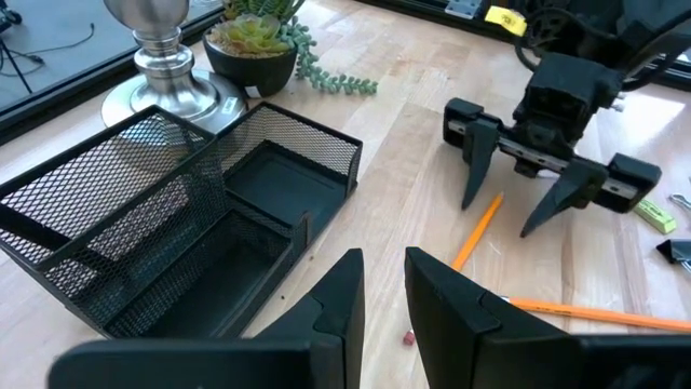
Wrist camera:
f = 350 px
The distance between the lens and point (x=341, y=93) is 43.0 cm.
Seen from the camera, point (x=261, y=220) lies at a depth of 23.2 cm.
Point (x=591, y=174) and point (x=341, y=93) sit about 27.6 cm from each other.
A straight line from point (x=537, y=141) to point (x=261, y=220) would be 24.8 cm long.
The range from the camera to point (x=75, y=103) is 35.5 cm.
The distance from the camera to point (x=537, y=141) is 31.1 cm.
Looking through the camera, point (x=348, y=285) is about 7.9 cm away.
